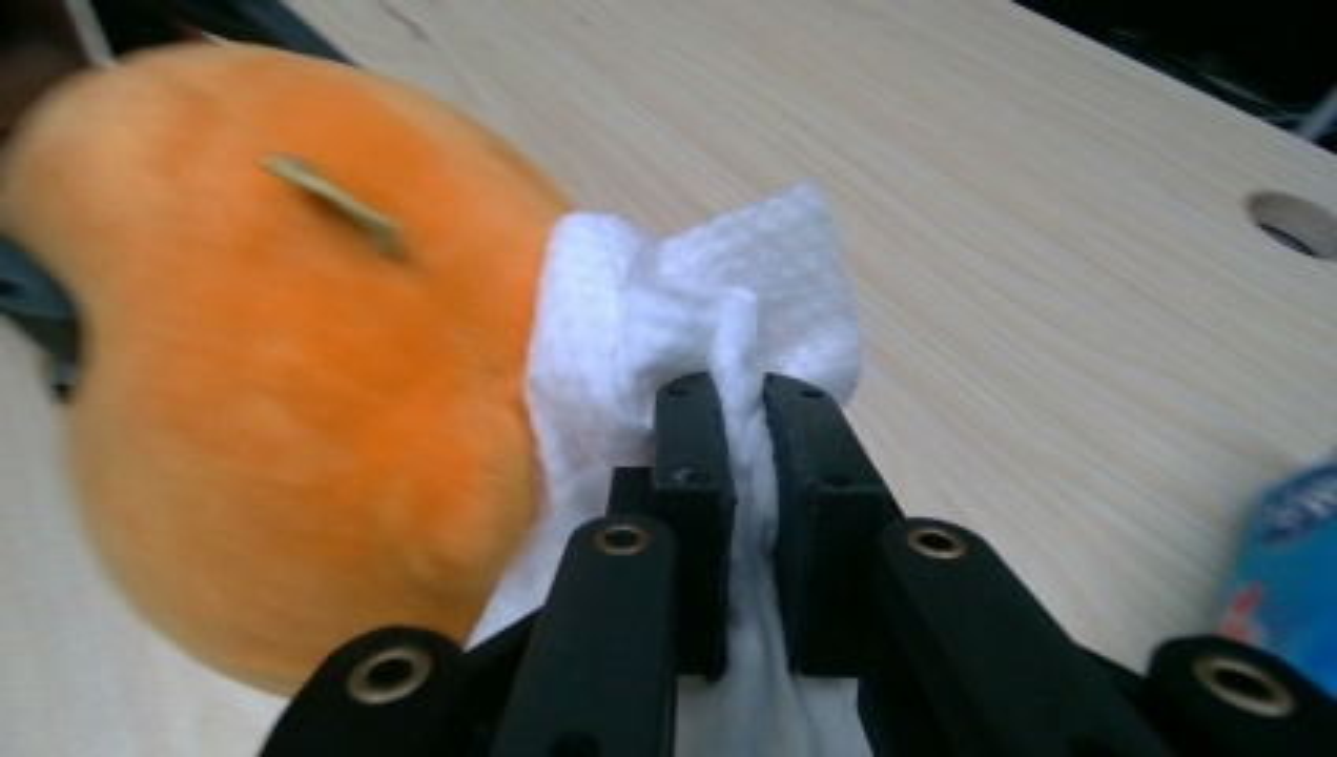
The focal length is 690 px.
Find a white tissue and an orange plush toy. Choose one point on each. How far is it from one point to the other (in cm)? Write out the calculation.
White tissue: pixel (720, 301), depth ~ 11.6 cm
Orange plush toy: pixel (307, 518), depth ~ 11.1 cm
Offset in the image plane ~ 7.6 cm
Depth offset = 11.6 - 11.1 = 0.5 cm
Straight-line distance = sqrt(offset in the image plane**2 + depth offset**2) = sqrt(7.6**2 + 0.5**2) = 7.6 cm
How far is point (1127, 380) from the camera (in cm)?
24.8
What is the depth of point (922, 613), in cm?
5.8
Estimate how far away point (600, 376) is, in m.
0.097
